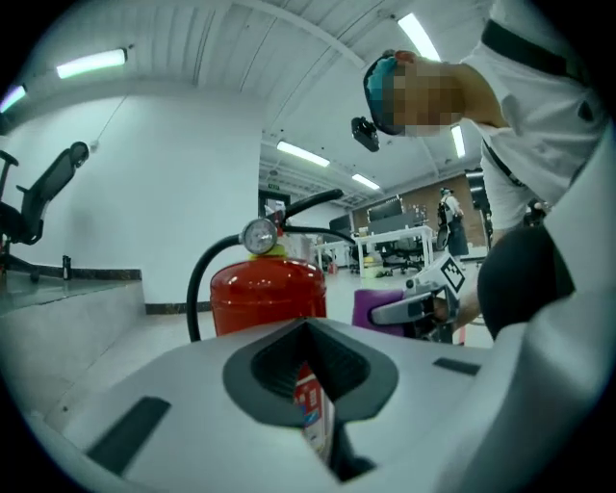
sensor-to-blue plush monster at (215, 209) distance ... Not in frame.
the spot at pixel (409, 160) to the spot at pixel (263, 194) dist ... 435 cm.
the spot at pixel (386, 219) vs the cylinder at (268, 298) farther ... The spot at pixel (386, 219).
the spot at pixel (284, 170) z distance from camera ... 341 cm.
